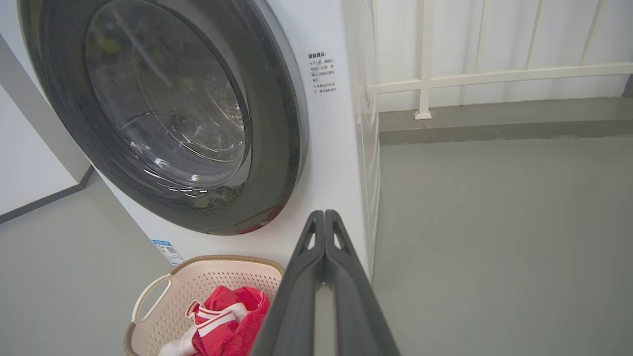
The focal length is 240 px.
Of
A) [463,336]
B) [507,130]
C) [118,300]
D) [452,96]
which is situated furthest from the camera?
[452,96]

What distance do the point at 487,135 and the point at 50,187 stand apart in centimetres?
212.5

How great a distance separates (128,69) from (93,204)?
1123 millimetres

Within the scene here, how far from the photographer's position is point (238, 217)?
1.314 feet

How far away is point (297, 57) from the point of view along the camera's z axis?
0.909ft

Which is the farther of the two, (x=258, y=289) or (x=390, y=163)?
(x=390, y=163)

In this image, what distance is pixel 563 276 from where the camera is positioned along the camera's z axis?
457 millimetres

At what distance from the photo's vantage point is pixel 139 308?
43.3 centimetres

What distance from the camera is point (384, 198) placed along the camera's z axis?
77.5 centimetres

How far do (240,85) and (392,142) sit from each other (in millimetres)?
848

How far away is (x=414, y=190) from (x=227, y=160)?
23.61 inches

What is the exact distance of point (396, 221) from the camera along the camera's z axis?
676mm

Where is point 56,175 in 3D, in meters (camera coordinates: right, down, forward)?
(-1.383, -0.010, 1.221)

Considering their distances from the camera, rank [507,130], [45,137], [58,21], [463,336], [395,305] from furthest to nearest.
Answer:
[45,137]
[507,130]
[395,305]
[463,336]
[58,21]

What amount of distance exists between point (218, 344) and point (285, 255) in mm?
185

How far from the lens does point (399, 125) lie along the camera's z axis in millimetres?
1008

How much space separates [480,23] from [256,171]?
972 millimetres

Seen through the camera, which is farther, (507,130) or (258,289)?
(507,130)

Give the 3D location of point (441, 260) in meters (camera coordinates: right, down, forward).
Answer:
(0.287, 0.191, 0.548)

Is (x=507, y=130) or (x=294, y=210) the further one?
(x=507, y=130)

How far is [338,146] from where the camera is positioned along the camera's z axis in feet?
1.069

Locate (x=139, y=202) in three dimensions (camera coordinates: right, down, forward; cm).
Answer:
(-34.7, 5.1, 46.9)

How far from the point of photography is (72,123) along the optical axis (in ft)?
1.292
